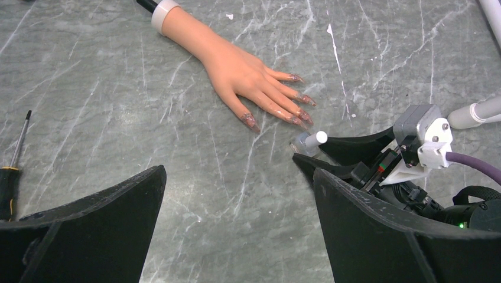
Looking at the image, does the small white cylindrical cap at 317,138 sit to the right of the end effector? True or false? true
What's the depth of the small white cylindrical cap at 317,138 in this frame (centimetres)? 33.5cm
